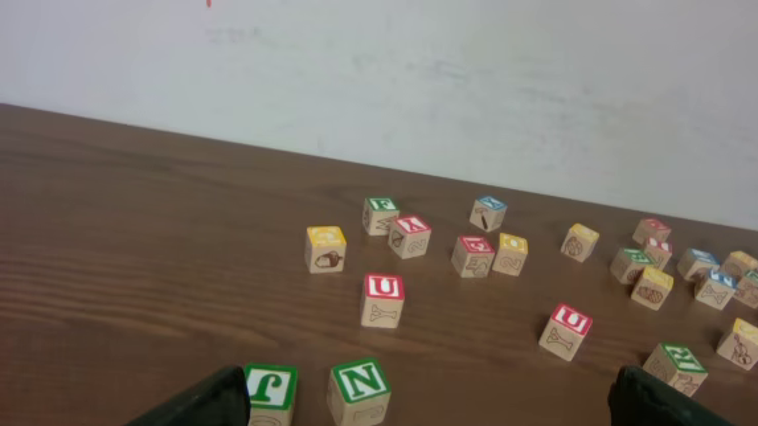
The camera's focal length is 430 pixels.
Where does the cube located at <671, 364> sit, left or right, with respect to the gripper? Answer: right
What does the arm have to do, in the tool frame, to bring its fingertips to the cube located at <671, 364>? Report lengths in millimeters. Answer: 195mm to the right, 166mm down, 190mm forward
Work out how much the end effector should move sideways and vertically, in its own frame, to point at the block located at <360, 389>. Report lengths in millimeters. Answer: 38mm to the left, 120mm down
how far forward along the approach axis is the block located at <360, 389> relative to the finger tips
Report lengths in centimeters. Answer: 11.9cm
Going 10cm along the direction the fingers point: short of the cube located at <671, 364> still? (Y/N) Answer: Y
